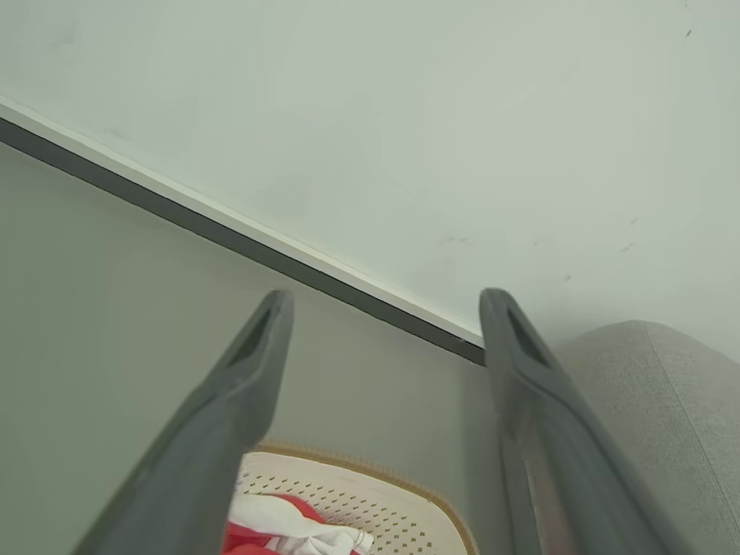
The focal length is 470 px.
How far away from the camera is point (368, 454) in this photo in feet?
2.094

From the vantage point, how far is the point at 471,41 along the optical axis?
53.2cm

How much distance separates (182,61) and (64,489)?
19.15 inches

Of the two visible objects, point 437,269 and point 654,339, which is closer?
point 654,339

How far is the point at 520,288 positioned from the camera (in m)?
0.747

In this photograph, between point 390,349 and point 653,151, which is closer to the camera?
point 653,151

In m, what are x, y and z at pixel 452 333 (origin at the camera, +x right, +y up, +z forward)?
(0.146, -0.098, 0.805)

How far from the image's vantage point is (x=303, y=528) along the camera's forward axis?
1.535 feet

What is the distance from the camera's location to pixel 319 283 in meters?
0.765

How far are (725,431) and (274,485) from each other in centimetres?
49.2

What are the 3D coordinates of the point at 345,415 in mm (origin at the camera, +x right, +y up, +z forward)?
(-32, -198, 662)

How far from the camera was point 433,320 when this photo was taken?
0.794m

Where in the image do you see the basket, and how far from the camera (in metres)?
(391, 518), 0.495 metres

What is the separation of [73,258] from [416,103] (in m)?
0.478

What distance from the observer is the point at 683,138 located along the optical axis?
58.2 centimetres

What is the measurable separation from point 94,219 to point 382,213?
403mm

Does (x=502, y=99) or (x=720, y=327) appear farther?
(x=720, y=327)

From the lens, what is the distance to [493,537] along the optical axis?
0.646 meters
